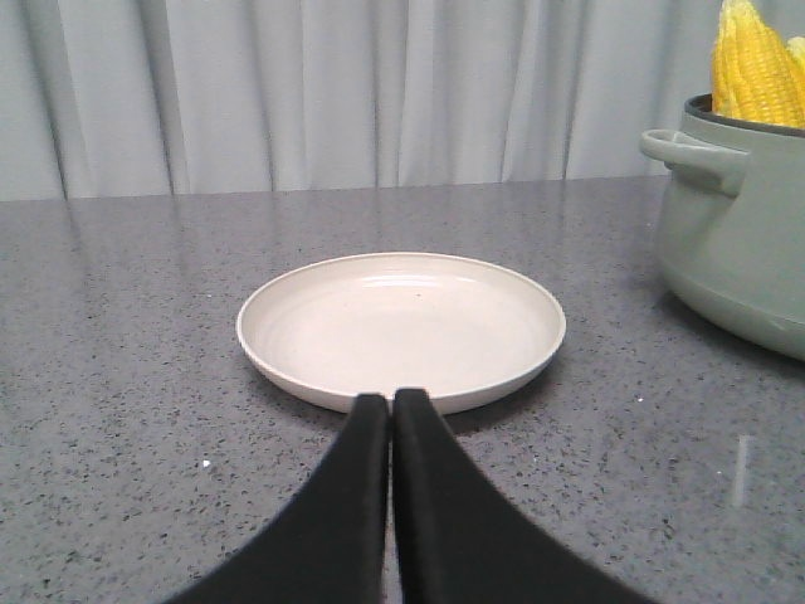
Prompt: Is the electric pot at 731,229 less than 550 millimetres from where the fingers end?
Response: Yes.

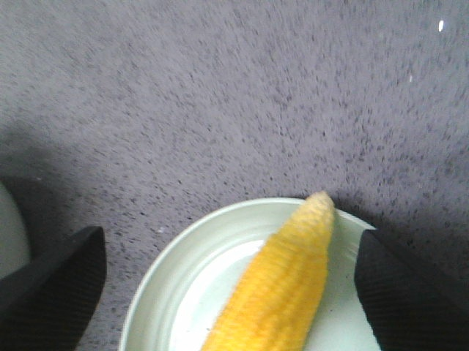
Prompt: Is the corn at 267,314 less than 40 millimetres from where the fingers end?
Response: No.

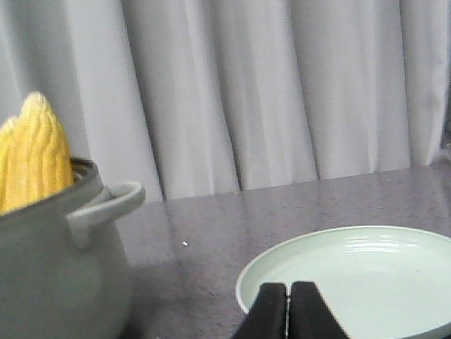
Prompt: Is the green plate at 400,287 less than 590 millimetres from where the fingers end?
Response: Yes.

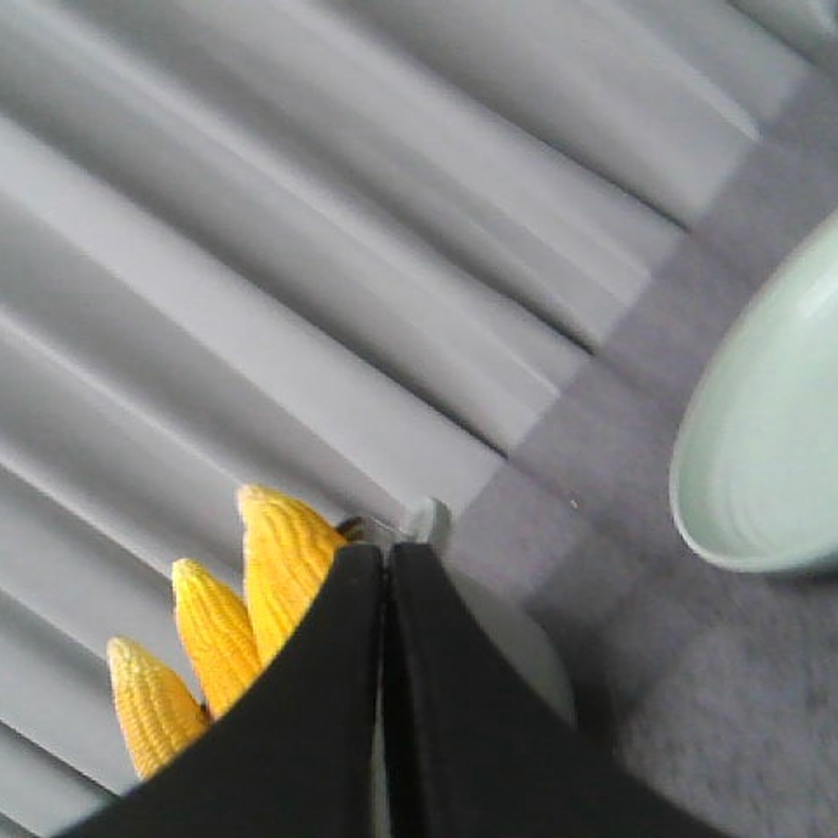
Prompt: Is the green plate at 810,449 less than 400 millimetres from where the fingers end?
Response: Yes.

